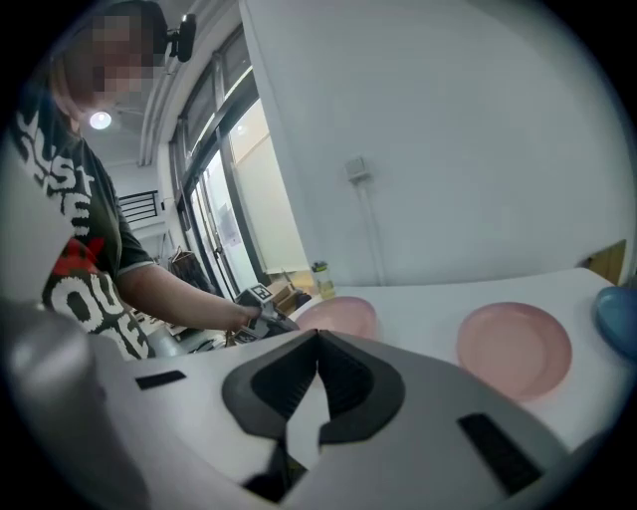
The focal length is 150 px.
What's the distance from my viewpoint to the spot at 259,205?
4.3 feet
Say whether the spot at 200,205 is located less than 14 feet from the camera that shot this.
yes
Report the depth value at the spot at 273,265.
4.9 feet
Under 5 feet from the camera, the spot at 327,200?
yes
